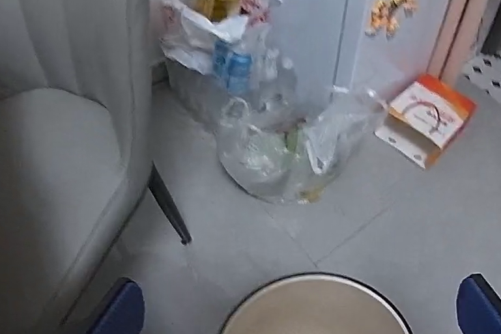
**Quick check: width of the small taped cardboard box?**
Approx. 211mm.

